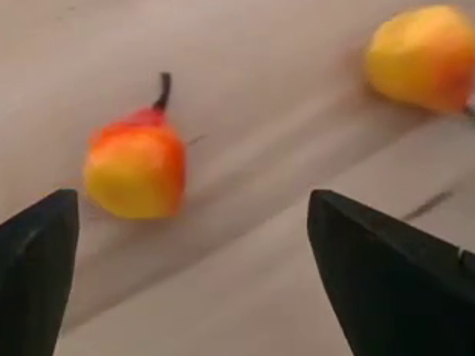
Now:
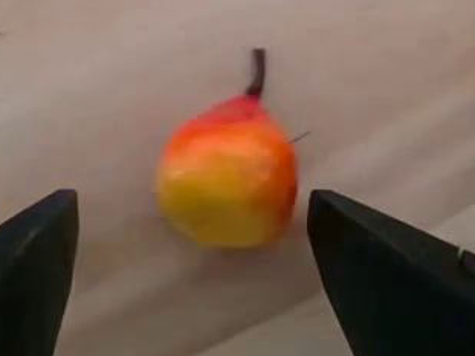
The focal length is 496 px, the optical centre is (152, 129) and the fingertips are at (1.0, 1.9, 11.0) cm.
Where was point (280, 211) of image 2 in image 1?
[176, 191]
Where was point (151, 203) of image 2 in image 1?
[85, 192]
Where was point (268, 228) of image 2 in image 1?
[168, 203]
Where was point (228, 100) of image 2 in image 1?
[139, 110]
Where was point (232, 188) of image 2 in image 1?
[141, 175]
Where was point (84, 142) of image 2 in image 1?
[32, 147]
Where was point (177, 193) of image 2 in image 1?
[100, 180]
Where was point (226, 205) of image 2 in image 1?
[137, 188]
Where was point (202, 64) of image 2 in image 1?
[122, 85]
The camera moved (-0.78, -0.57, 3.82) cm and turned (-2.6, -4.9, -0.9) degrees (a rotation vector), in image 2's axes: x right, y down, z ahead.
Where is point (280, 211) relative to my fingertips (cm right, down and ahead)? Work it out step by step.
In image 1: (176, 191)
Lens distortion: small
With the camera's turn undone = (176, 191) rotated by (2.6, 4.9, 0.9) degrees = (218, 169)
Parallax in x = 218 - 280 = -62 px
Pixels from centre = 218 - 152 = 66 px
Depth = (focal length * move right - pixels from centre * move ahead) / parallax = (496 * (-0.78) - 66 * 3.82) / (-62) = (-386.88 - 252.12) / (-62) = -639 / (-62) = 10.3 cm
Right of the camera = (x - centre x) * depth / focal length = (280 - 152) * 10.3 / 496 = 2.7 cm
Down from the camera = (y - centre y) * depth / focal length = (211 - 129) * 10.3 / 496 = 1.7 cm
From the fingertips = (right, down, depth) - fingertips = (2.7, 1.7, 10.3) - (1.0, 1.9, 11.0) = (1.7, -0.2, -0.7) cm
Between the fingers? yes
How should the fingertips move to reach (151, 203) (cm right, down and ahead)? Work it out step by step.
In image 1: (85, 192)
Lens distortion: small
With the camera's turn undone = (85, 192) rotated by (2.6, 4.9, 0.9) degrees = (127, 168)
Parallax in y = 168 - 203 = -35 px
Pixels from centre = 168 - 129 = 39 px
Depth = (focal length * move down - pixels from centre * move ahead) / parallax = (496 * (-0.57) - 39 * 3.82) / (-35) = (-282.72 - 148.98) / (-35) = -431.7 / (-35) = 12.3 cm
Right of the camera = (x - centre x) * depth / focal length = (151 - 152) * 12.3 / 496 = 0.0 cm
Down from the camera = (y - centre y) * depth / focal length = (203 - 129) * 12.3 / 496 = 1.8 cm
From the fingertips = (right, down, depth) - fingertips = (0.0, 1.8, 12.3) - (1.0, 1.9, 11.0) = (-1.0, -0.1, 1.3) cm
Between the fingers? maybe
